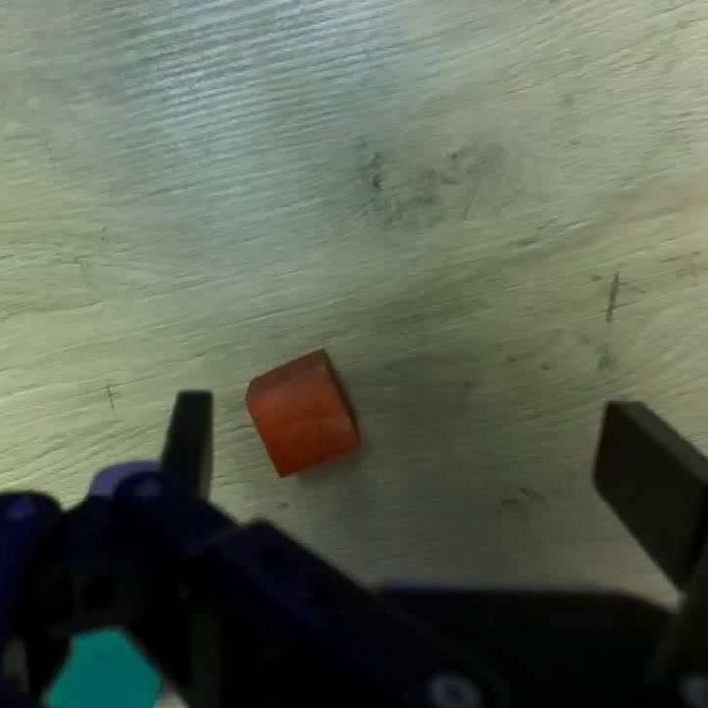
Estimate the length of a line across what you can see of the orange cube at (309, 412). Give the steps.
True size ≈ 4.2 cm
Opposite edges: (259, 435), (348, 395)
Size in pixels = √((348 - 259)² + (435 - 395)²) = 98 px
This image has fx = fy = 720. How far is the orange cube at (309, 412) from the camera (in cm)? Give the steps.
Depth = focal length · true size / size in pixels = 720 · 4.2 / 98 = 30.9 cm
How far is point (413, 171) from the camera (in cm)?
32.4
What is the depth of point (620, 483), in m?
0.15
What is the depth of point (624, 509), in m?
0.15
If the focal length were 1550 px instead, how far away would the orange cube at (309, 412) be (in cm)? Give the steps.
Depth = focal length · true size / size in pixels = 1550 · 4.2 / 98 = 66.4 cm
